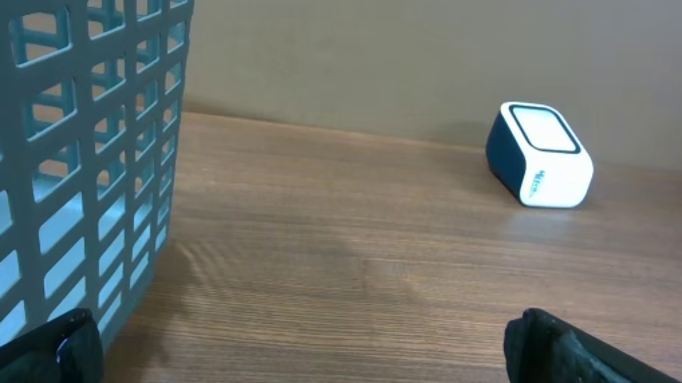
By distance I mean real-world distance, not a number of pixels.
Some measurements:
How far is pixel (472, 264) from pixel (426, 22)?
=> My estimate is 322 mm.
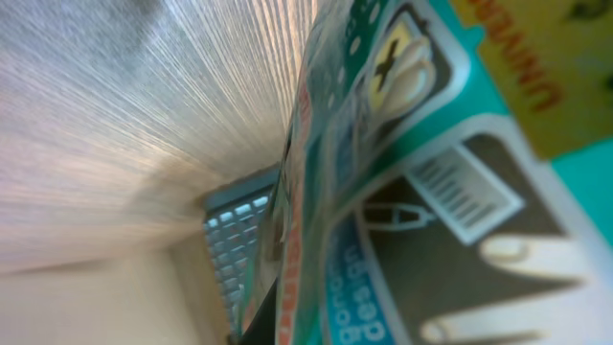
How far is pixel (28, 232) from pixel (403, 174)?
=> My estimate is 492 mm.
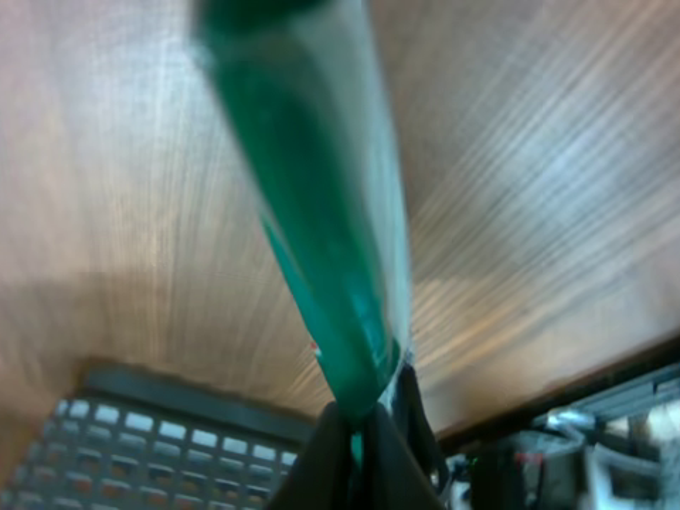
How far is pixel (133, 47) from pixel (564, 221)?
=> My estimate is 222 mm.
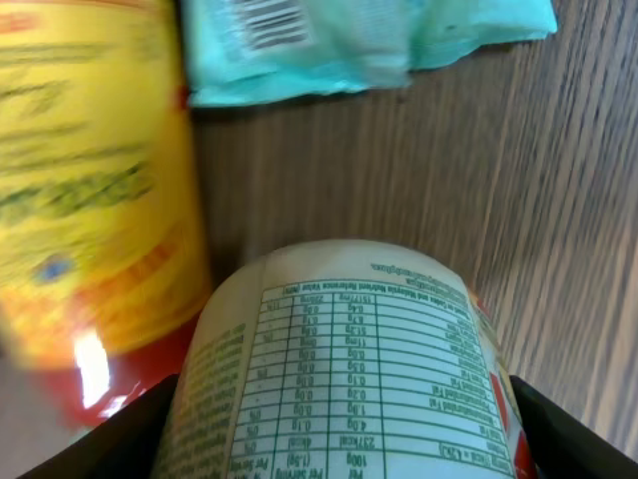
How far is pixel (560, 20) from pixel (28, 398)?
=> My estimate is 204 mm.
